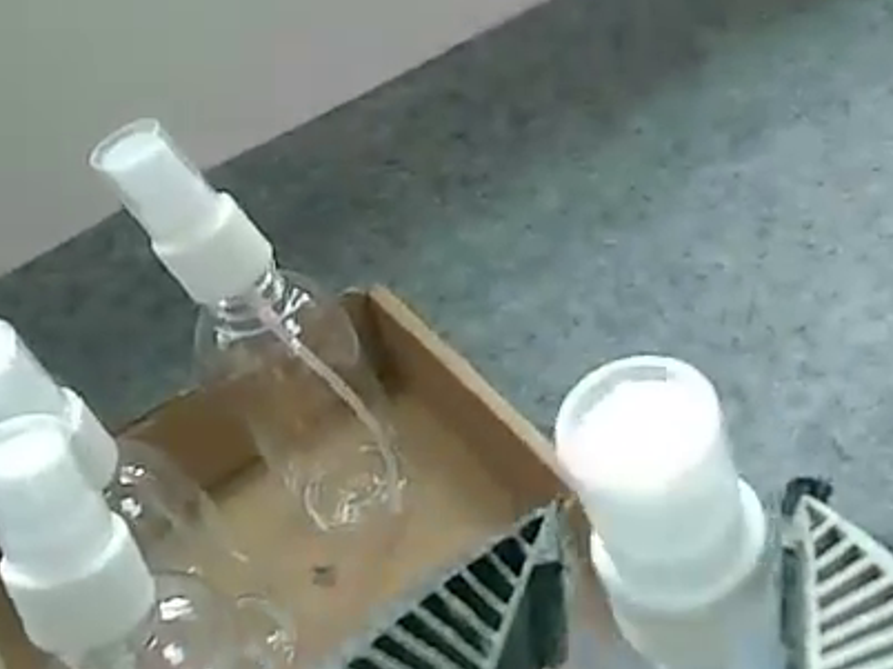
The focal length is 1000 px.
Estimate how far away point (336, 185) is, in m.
0.436
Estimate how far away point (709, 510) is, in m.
0.120
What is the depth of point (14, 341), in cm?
19.6
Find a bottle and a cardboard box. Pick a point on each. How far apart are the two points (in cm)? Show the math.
Bottle: at (276, 341), depth ≈ 26.1 cm
Cardboard box: at (478, 461), depth ≈ 33.4 cm
Difference in the image plane ≈ 5.7 cm
Depth difference = 33.4 − 26.1 = 7.3 cm
Total distance = √(difference in the image plane² + depth difference²) = √(5.7² + 7.3²) = 9.3 cm
